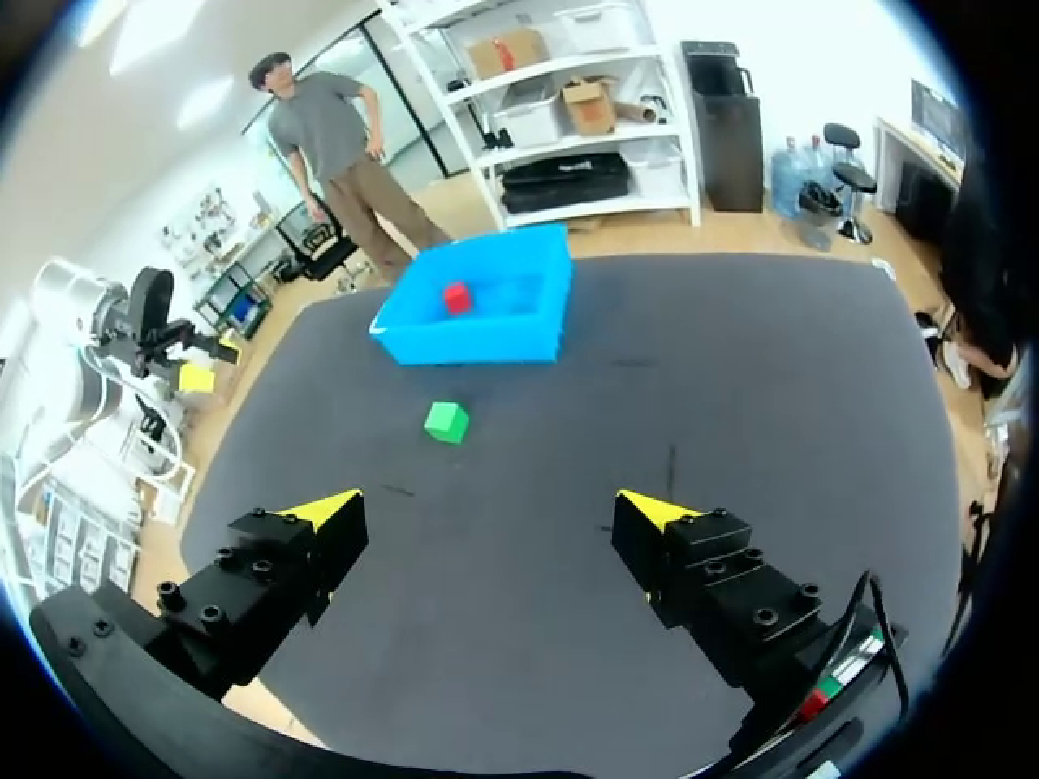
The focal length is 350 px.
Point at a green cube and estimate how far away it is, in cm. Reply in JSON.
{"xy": [447, 422], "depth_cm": 33.3}
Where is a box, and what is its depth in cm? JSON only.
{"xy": [473, 344], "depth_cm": 37.2}
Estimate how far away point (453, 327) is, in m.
0.348
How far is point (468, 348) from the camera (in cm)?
37.9
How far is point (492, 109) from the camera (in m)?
1.583
